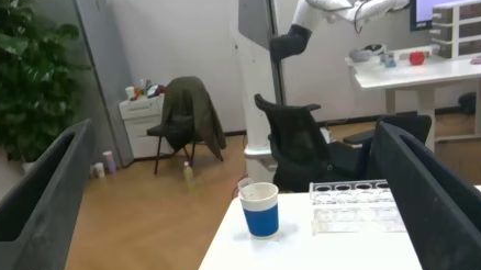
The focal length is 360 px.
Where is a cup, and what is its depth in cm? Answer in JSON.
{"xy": [258, 193], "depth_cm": 71.8}
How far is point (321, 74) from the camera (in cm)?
338.7
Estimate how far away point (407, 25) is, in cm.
304.8
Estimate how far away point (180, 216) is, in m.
2.32
